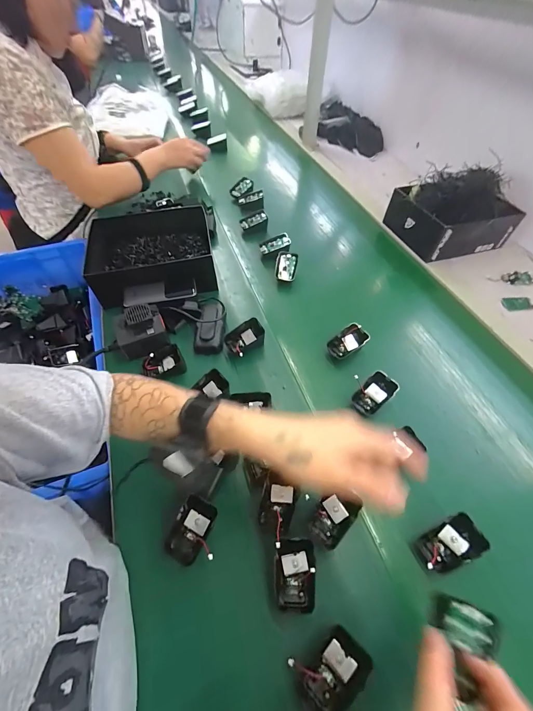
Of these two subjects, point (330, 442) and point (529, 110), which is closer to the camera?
point (330, 442)

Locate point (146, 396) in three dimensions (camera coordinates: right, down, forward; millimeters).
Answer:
(-129, 44, 325)

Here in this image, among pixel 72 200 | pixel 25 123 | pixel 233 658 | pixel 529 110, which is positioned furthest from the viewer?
pixel 529 110

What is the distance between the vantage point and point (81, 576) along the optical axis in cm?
22.3

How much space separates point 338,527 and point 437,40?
129.4cm

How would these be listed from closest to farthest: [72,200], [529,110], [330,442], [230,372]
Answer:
[330,442] → [230,372] → [72,200] → [529,110]

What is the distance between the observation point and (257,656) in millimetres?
307

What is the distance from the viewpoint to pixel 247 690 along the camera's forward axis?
11.42 inches

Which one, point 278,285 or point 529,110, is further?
point 529,110

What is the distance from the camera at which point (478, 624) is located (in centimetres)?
26.1

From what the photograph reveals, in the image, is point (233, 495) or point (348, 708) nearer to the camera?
point (348, 708)

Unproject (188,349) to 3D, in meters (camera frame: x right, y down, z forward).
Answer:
(-0.138, -0.011, 0.539)

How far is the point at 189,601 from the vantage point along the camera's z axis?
33.6cm

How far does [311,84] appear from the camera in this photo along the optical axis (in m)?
0.941

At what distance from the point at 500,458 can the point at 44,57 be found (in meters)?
1.193

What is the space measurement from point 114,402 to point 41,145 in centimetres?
69.3

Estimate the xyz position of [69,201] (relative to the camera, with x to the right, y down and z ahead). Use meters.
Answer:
(-0.517, -0.403, 0.795)

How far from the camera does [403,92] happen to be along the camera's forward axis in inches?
40.12

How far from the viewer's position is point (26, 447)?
0.250 metres

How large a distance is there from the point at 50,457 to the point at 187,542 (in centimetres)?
18.2

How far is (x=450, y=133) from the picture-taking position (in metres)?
1.035

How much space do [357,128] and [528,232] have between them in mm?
755

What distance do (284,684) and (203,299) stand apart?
0.534 meters
